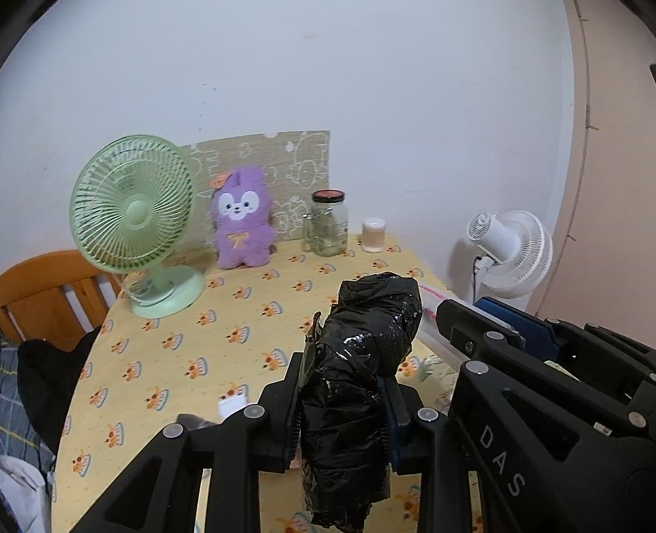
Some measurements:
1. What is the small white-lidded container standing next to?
It stands next to a clear glass jar.
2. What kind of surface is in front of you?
It is a table with a pale yellow cover printed with small repeated orange and white figures.
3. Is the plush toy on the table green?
No, the plush toy is purple.
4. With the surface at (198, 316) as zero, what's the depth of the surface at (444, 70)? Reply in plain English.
Taking the surface at (198, 316) as the reference, the surface at (444, 70) is farther away by 4.9 inches.
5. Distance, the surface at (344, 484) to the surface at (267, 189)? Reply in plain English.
Straight-line distance, the surface at (344, 484) to the surface at (267, 189): 23.3 inches.
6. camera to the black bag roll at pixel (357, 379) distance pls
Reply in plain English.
The image puts the black bag roll at pixel (357, 379) at a depth of 3.3 inches.
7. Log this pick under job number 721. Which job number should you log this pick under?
Job number 721.
